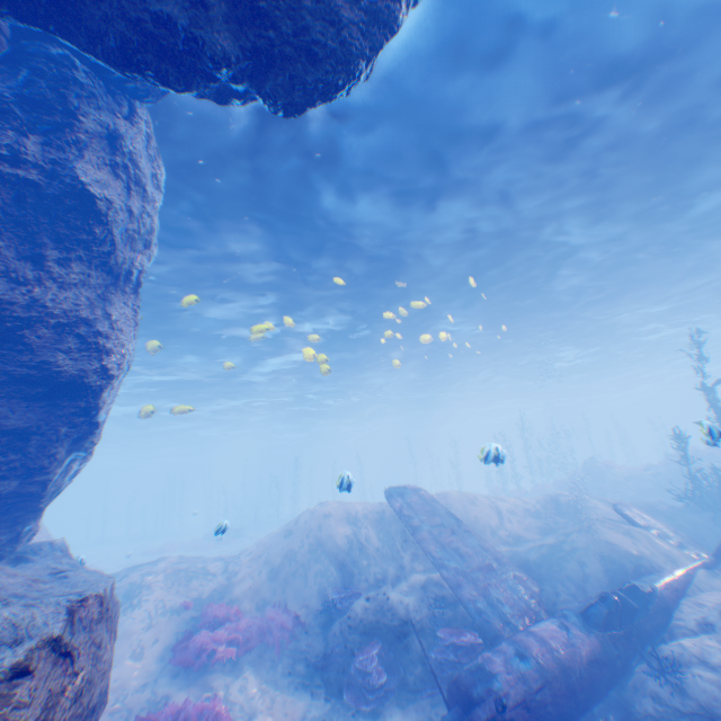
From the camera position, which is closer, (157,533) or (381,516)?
(381,516)

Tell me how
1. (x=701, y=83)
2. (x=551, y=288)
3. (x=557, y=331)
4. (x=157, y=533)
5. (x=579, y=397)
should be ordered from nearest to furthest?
(x=701, y=83) → (x=551, y=288) → (x=557, y=331) → (x=157, y=533) → (x=579, y=397)

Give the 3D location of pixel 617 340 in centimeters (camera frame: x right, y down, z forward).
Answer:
(2197, -168, 3077)

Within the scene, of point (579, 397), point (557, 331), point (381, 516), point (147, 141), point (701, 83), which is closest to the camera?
point (147, 141)

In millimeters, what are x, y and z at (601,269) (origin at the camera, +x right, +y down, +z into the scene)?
(12051, -4544, 18062)

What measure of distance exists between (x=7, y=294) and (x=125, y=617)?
32.9 ft

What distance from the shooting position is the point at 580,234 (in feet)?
49.0

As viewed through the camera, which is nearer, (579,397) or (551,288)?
(551,288)

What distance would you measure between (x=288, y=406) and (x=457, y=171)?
33386 mm

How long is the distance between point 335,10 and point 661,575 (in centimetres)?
1338

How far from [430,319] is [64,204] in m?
18.0

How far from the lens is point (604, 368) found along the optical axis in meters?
41.3

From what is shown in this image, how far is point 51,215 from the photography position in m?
6.18

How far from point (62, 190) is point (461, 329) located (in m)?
21.2

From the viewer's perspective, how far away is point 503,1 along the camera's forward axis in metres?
7.00

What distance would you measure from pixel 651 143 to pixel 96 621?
16893mm

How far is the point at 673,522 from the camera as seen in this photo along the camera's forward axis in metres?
13.4

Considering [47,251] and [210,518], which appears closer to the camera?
[47,251]

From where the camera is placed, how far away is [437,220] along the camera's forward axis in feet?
42.5

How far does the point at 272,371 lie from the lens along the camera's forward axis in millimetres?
27594

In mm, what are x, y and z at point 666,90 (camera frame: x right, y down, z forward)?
(7795, -6876, 9188)

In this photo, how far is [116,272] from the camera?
744 centimetres

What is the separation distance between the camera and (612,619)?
761 centimetres
